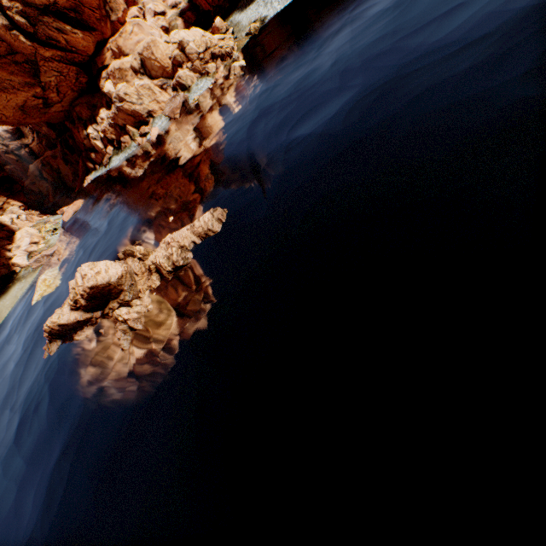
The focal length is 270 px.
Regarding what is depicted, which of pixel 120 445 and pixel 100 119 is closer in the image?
pixel 120 445

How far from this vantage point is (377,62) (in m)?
15.9

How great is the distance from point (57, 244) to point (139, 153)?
17.8m

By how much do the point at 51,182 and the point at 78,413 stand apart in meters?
82.0

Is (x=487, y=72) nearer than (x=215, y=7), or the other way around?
(x=487, y=72)

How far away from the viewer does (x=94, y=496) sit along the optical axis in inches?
416

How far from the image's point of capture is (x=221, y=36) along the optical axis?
4050cm

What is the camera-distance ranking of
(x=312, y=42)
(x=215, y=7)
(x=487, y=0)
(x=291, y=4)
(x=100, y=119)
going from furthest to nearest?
(x=215, y=7) > (x=100, y=119) > (x=291, y=4) > (x=312, y=42) > (x=487, y=0)

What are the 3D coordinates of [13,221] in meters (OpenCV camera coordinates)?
(-43.62, -8.67, 45.84)

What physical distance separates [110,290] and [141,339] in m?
5.47

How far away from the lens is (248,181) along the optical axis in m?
17.0

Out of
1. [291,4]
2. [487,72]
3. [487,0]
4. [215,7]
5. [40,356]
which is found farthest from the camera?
[215,7]

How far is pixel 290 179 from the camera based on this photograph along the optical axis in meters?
14.5

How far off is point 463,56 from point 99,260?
2897cm

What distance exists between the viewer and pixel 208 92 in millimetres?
36719

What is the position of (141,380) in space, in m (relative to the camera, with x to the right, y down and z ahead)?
(-6.09, 4.98, 12.61)

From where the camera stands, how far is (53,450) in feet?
44.6

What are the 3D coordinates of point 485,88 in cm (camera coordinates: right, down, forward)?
(807, -703, 1039)

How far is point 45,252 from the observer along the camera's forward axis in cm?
3850

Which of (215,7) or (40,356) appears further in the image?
(215,7)

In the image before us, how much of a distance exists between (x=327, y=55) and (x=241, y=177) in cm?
1235

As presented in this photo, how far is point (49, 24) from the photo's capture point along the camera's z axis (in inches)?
1538

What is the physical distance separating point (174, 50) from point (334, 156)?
42.2 m
